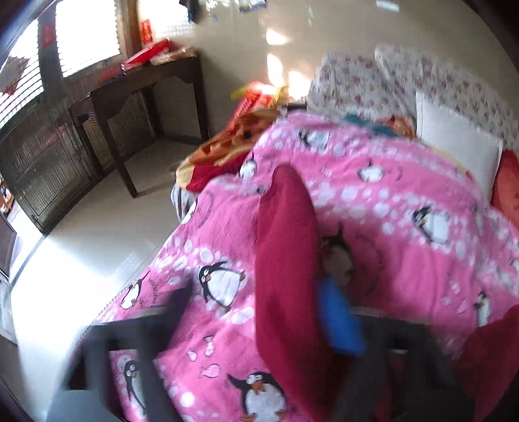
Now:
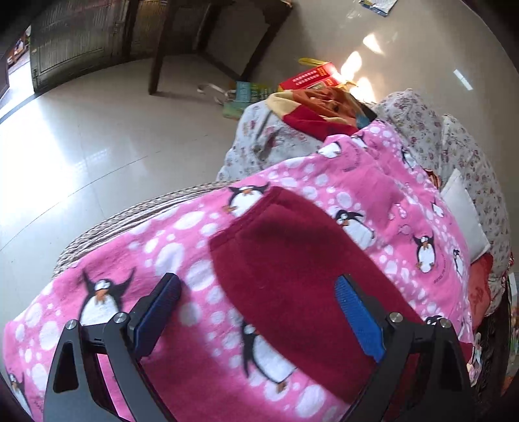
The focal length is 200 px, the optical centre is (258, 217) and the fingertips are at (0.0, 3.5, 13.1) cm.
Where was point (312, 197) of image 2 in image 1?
[183, 266]
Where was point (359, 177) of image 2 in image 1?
[211, 225]
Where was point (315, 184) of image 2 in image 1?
[185, 252]
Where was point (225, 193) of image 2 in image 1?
[124, 293]
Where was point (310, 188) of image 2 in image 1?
[181, 258]
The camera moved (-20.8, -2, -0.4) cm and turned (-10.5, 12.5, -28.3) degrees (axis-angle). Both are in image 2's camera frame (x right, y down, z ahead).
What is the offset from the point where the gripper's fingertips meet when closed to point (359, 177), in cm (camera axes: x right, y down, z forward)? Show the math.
Same point in image 1: (211, 225)
Lens distortion: too large to triangulate
Depth by eye ≈ 21.6 cm
Right of the camera ≈ 12.3 cm
Down from the camera ≈ -4.9 cm
From the fingertips = (right, down, depth) - fingertips = (12.3, -4.9, 21.6) - (0.0, 3.5, 13.1) = (12.3, -8.4, 8.5) cm
Between the fingers? no
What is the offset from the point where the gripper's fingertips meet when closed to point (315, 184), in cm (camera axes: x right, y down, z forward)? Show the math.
Same point in image 1: (185, 252)
Lens distortion: small
Without the rotation = (185, 252) rotated by (10.5, -12.5, 28.3) degrees = (132, 164)
Disparity in x = 132 - 315 = -183 px
Pixels from centre = 132 - 258 = -126 px
Depth = (focal length · move right - pixels from centre · move ahead) / disparity = (200 · (-20.8) - (-126) · (-0.4)) / (-183) = (-4160 - 50.4) / (-183) = -4210.4 / (-183) = 23.0 cm
Right of the camera ≈ 6.9 cm
Down from the camera ≈ -4.0 cm
From the fingertips = (right, down, depth) - fingertips = (6.9, -4.0, 23.0) - (0.0, 3.5, 13.1) = (6.9, -7.5, 9.9) cm
Between the fingers? no
